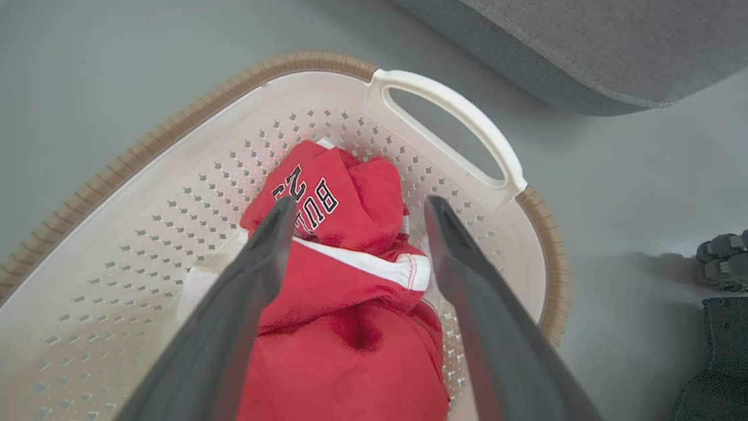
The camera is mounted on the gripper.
how far is it the white handle at (491, 190) to the laundry basket at (63, 328) Estimated: 27.6 cm.
Longest side of the white handle at (491, 190) — how long? My estimate is 11.2 cm.
What distance is the laundry basket at (63, 328) from the camera at? Close to 18.8 cm.
